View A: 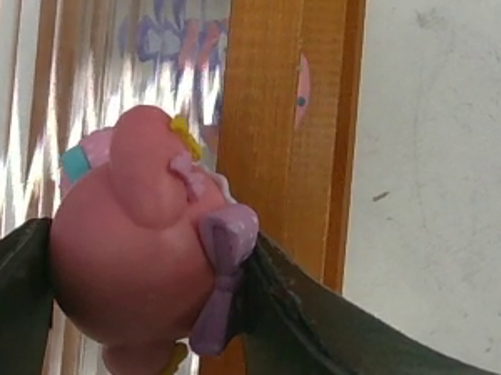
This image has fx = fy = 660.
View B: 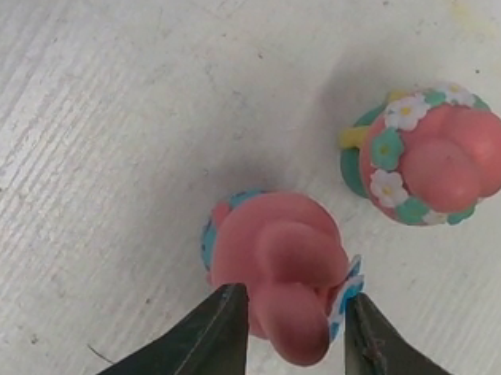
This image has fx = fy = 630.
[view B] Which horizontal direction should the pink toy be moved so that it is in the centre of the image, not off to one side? Left.
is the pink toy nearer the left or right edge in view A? Left.
